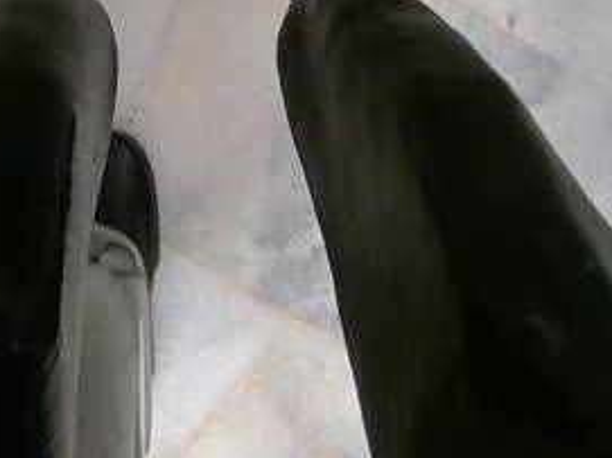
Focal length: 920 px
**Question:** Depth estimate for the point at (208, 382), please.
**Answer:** About 0.652 m.

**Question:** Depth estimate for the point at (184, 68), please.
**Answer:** About 0.608 m.

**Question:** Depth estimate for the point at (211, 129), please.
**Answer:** About 0.618 m.

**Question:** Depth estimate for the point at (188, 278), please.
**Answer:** About 0.637 m.

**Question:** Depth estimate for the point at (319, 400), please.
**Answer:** About 0.663 m.

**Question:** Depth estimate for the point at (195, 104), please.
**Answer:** About 0.614 m.

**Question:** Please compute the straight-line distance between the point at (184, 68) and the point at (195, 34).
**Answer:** About 0.024 m.

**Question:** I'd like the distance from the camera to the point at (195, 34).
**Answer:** About 0.604 m.

